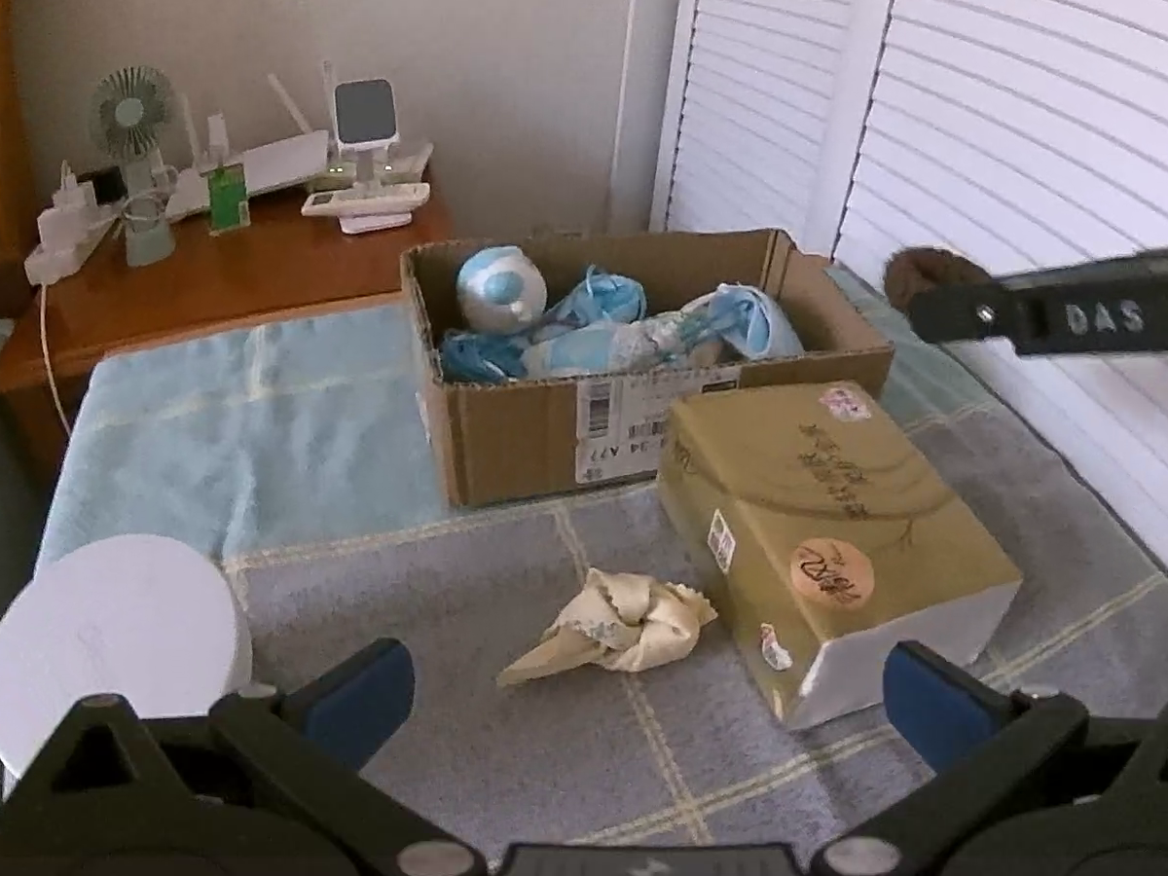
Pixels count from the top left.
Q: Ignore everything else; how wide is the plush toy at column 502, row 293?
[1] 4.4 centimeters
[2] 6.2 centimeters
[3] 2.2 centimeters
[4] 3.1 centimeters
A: 1
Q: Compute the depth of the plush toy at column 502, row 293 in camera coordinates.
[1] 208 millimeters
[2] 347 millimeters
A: 2
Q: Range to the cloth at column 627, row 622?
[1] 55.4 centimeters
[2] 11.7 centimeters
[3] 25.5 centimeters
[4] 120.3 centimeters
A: 3
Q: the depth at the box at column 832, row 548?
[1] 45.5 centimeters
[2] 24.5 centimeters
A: 2
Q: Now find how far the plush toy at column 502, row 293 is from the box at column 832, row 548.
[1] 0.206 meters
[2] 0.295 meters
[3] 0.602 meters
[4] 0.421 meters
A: 1
